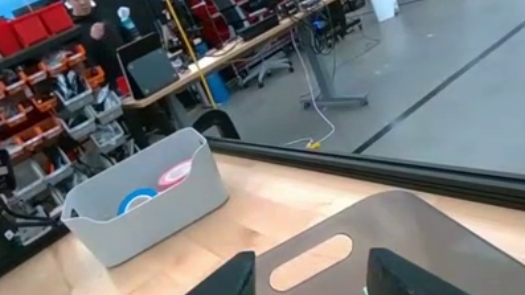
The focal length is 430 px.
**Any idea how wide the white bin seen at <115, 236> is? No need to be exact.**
181 millimeters

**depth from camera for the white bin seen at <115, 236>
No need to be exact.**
502 millimeters

